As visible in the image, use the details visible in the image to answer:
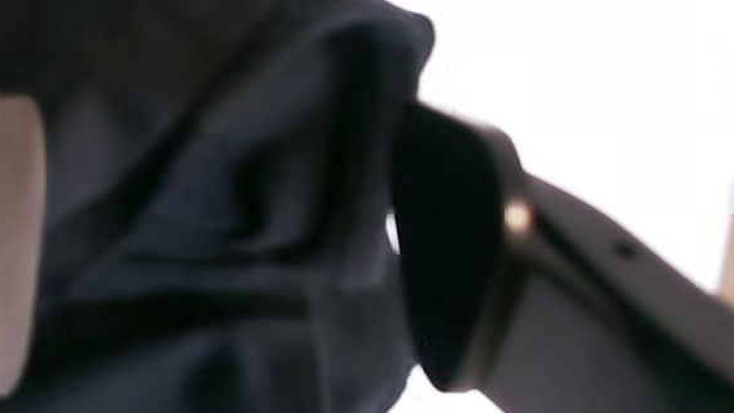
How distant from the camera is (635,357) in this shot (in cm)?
7.2

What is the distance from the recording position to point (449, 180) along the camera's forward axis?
0.096 meters

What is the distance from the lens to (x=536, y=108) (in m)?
0.256

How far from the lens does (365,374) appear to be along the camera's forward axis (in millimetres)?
204

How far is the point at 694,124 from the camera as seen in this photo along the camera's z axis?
12.49 inches

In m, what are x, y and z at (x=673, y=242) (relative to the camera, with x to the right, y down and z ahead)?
(0.119, 0.014, 0.313)

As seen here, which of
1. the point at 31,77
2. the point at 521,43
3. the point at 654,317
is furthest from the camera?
the point at 521,43

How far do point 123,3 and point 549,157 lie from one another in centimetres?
17.5

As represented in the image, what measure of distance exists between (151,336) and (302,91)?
68 mm

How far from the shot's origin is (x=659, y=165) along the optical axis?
11.94 inches

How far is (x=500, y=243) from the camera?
0.085 meters

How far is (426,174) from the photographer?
0.335ft

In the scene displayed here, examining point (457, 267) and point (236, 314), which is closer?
point (457, 267)

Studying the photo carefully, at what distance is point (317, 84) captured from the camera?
6.49 inches

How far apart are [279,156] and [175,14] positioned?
54 mm

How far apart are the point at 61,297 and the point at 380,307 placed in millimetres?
90

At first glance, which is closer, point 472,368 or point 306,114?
point 472,368

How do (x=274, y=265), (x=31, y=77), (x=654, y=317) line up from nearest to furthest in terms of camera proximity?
(x=654, y=317), (x=31, y=77), (x=274, y=265)

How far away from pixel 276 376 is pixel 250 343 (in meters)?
0.011

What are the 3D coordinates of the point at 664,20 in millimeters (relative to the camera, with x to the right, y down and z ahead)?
(112, -73, 301)

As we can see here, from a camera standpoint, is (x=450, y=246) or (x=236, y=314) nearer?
(x=450, y=246)

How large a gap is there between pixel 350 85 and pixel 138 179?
2.19 inches

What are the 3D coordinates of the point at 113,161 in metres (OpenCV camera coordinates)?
(-0.050, -0.009, 0.131)
